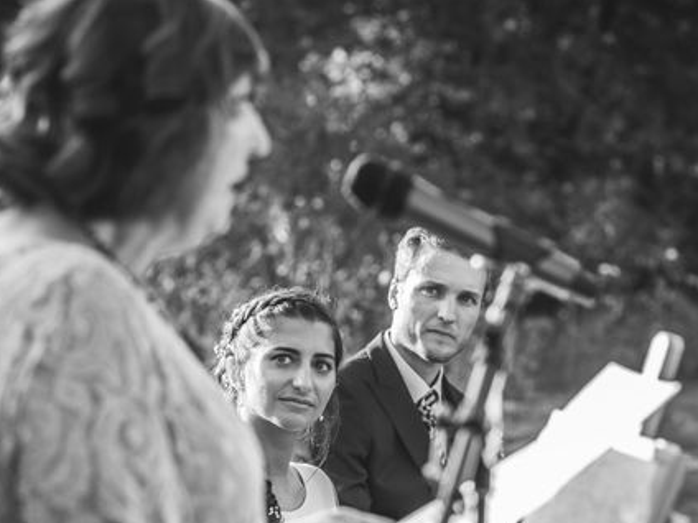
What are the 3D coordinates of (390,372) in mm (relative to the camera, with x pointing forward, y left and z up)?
(3945, -110, -292)

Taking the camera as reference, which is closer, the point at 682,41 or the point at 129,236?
the point at 129,236

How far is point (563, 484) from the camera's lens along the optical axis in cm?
213

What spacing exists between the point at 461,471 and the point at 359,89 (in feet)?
39.9

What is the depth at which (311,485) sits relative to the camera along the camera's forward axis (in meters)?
3.52

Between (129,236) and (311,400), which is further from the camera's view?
(311,400)

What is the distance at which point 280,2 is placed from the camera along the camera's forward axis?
41.7 feet

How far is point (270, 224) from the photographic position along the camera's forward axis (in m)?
9.52

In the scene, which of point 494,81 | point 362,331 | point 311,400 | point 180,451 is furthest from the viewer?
point 494,81

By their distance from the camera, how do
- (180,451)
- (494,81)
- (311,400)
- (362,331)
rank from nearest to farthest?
(180,451)
(311,400)
(362,331)
(494,81)

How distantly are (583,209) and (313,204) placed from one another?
4.65 meters

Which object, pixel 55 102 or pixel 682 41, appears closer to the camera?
pixel 55 102

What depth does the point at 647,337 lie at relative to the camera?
13.4 meters

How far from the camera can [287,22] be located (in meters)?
12.8

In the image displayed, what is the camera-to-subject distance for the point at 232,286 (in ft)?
28.8

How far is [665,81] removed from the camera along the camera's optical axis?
14.1 metres

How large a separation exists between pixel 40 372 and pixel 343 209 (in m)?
8.59

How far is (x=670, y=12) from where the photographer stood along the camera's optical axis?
14.6 m

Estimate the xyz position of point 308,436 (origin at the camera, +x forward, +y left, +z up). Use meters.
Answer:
(3.76, 0.10, -0.44)

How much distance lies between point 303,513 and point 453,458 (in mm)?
1708

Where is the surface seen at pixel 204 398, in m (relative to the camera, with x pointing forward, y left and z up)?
(1.57, 0.15, -0.14)

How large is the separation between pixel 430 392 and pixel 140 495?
2.54 meters

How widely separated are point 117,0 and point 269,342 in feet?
6.64
